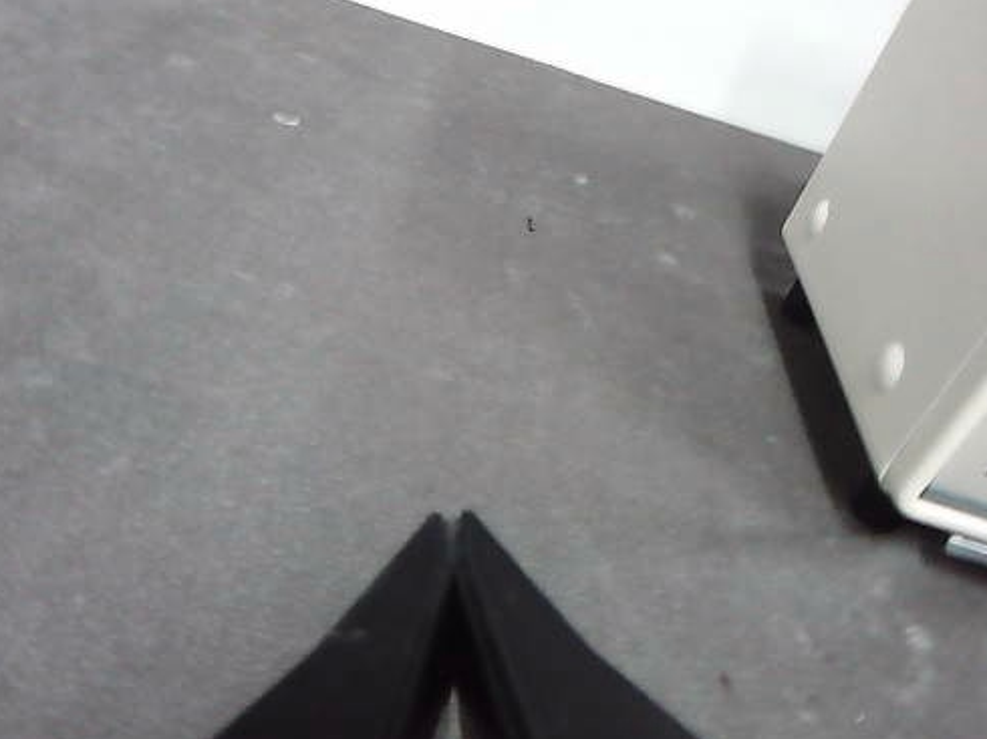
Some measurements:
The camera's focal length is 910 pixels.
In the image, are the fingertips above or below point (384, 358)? In the image, the fingertips are below point (384, 358).
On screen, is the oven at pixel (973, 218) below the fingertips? No.
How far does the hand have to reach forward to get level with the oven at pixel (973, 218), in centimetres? 20.1 centimetres forward.
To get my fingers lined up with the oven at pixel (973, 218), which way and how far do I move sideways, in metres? Probably 0.176 metres right.
